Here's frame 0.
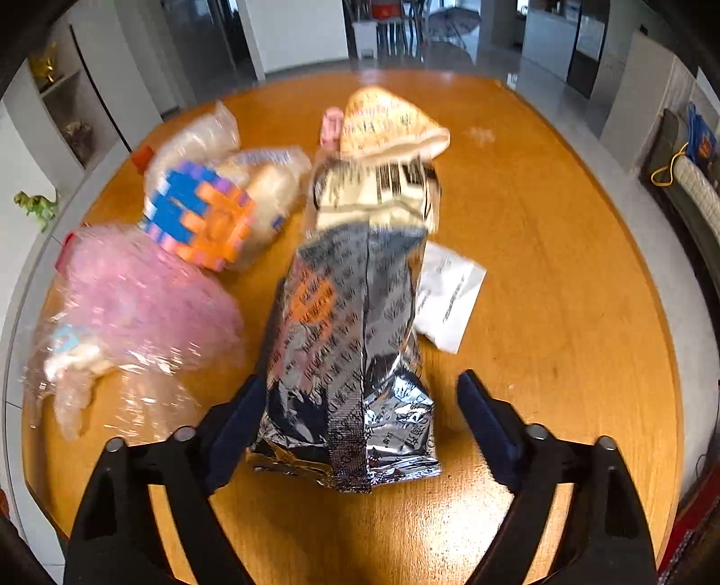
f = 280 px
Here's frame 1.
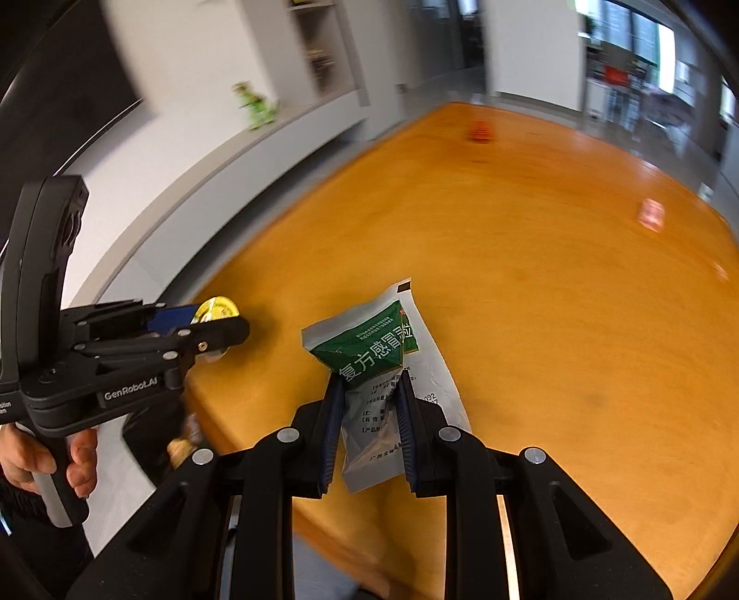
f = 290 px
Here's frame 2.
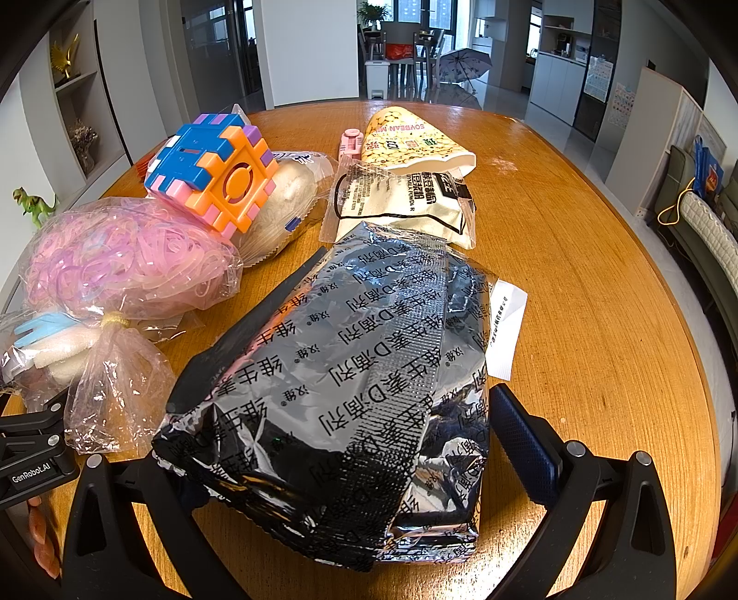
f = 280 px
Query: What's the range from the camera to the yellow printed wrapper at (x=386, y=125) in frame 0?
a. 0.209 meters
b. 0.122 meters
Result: a
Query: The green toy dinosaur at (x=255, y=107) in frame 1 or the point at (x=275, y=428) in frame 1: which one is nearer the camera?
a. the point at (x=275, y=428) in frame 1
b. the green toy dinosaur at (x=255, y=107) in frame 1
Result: a
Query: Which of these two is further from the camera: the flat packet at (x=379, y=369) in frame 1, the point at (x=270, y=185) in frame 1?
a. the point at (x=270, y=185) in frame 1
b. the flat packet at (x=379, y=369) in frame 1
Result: a
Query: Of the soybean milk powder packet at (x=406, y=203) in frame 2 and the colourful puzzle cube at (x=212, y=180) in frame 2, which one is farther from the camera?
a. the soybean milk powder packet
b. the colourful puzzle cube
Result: a
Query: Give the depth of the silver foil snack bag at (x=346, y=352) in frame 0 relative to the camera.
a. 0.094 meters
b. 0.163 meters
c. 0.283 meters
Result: a
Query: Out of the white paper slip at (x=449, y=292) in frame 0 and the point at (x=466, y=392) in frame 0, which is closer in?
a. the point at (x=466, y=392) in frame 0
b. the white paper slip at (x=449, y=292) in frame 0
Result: a
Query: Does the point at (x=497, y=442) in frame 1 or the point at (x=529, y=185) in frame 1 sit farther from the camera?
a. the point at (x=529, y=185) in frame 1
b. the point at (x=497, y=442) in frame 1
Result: a
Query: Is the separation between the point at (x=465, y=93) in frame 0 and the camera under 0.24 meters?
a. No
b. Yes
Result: a
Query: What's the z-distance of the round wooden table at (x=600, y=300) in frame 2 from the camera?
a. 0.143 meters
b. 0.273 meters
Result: a
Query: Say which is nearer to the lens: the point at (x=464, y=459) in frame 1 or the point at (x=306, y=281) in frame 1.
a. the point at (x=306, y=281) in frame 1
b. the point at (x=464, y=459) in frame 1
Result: b
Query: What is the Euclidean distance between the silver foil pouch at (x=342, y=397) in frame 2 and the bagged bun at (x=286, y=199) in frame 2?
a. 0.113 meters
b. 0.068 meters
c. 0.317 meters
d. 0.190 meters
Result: a
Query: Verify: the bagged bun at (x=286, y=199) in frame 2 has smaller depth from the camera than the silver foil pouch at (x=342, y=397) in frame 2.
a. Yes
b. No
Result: b
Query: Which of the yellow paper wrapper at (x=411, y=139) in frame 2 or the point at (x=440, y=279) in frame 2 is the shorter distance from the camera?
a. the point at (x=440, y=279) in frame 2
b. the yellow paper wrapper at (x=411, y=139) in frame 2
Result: a
